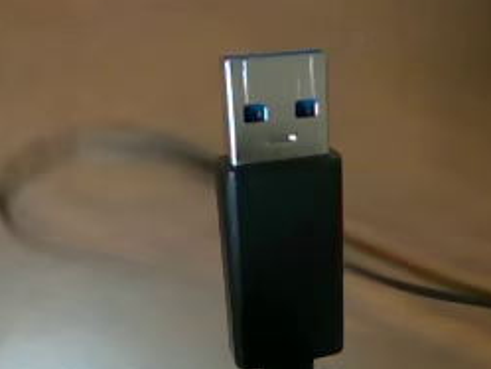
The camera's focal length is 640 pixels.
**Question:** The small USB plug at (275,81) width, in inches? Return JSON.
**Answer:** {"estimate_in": 0.6}

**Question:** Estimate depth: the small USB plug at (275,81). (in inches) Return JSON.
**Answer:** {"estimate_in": 3.5}

